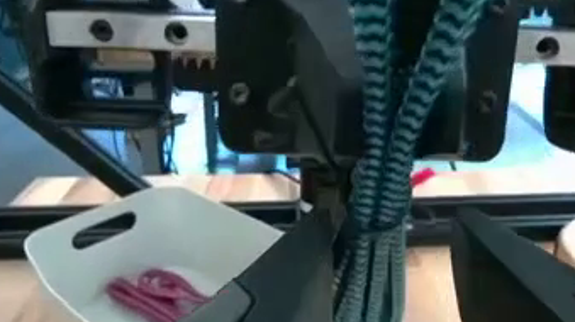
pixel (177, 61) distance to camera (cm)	16
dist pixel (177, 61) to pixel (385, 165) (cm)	9
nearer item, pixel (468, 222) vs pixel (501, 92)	pixel (468, 222)
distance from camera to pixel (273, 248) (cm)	9
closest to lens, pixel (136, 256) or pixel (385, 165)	pixel (385, 165)
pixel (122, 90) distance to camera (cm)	17
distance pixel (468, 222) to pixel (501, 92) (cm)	5
